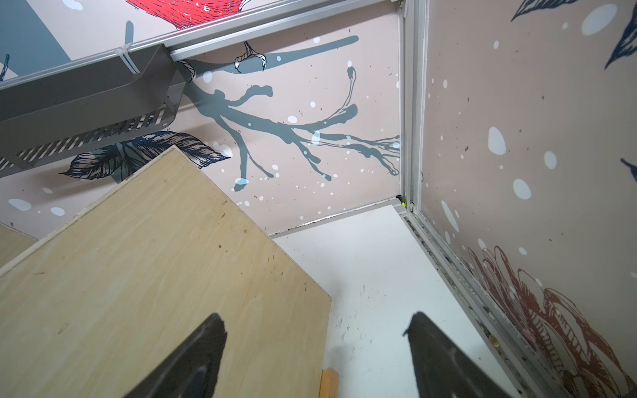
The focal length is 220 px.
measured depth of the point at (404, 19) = 390mm.
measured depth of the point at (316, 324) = 312mm.
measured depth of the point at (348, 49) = 420mm.
